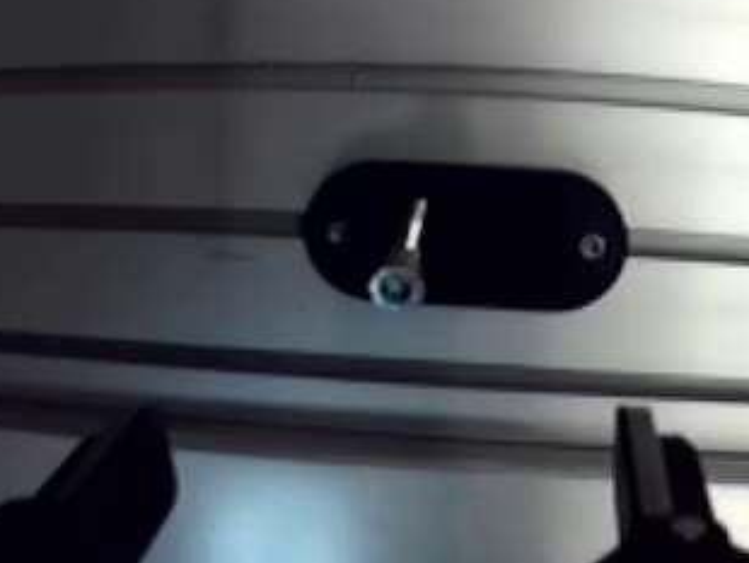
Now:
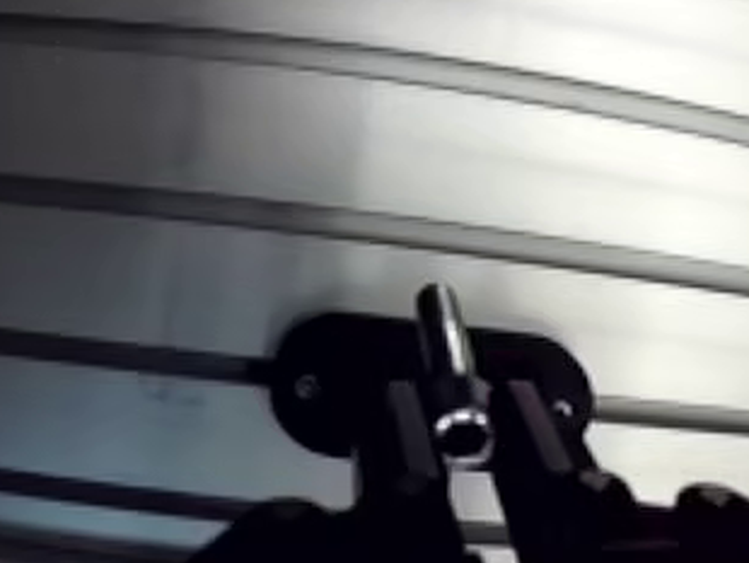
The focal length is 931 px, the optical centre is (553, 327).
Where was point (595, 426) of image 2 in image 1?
[634, 260]
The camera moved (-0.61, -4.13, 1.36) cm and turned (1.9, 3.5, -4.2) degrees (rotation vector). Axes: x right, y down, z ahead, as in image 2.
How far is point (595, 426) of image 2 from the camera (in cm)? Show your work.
Same point in image 1: (634, 260)
Lens distortion: small
Without the rotation = (634, 260) rotated by (-1.9, -3.5, 4.2) degrees = (580, 295)
Disparity in y = 295 - 426 = -131 px
Pixels from centre = 295 - 327 = -32 px
Depth = (focal length × move down - pixels from centre × move ahead) / disparity = (931 × (-4.13) - (-32) × 1.36) / (-131) = (-3845.03 - (-43.52)) / (-131) = -3801.51 / (-131) = 29.0 cm
